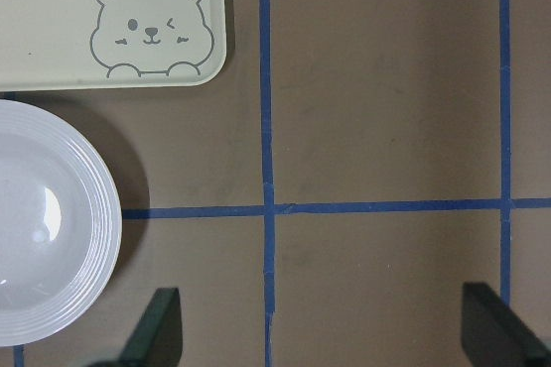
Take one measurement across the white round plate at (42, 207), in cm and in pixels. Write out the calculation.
Physical size ≈ 21.0 cm
Edges: (42, 110), (42, 337)
Size in the image = 337 - 110 = 227 px
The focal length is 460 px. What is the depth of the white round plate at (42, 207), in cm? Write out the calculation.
Distance = focal length · physical size / size in the image = 460 · 21.0 / 227 = 42.6 cm
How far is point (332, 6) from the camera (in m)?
0.449
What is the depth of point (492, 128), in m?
0.461
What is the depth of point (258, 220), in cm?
45.5
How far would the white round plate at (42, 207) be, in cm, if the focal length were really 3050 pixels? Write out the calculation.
Distance = focal length · physical size / size in the image = 3050 · 21.0 / 227 = 282.2 cm
